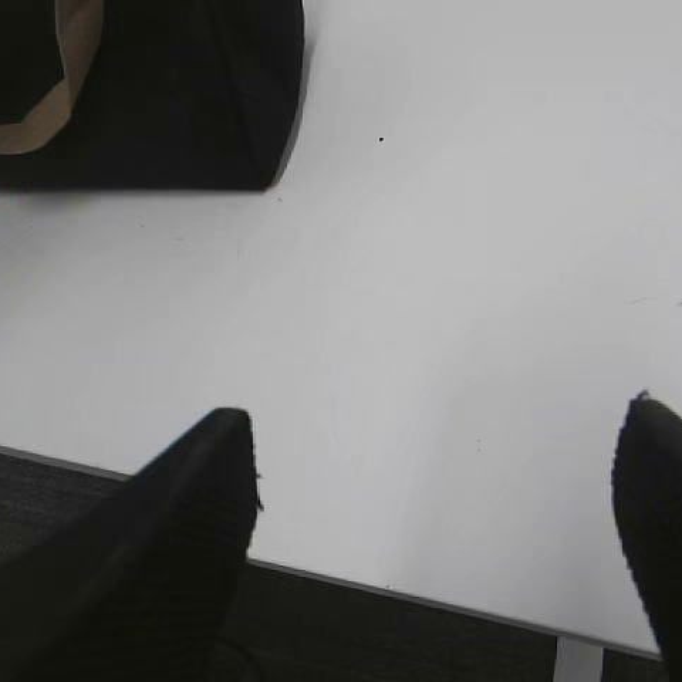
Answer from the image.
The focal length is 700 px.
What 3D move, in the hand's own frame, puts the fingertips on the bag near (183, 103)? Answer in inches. Left 5.0 inches; up 0.9 inches; forward 11.2 inches.
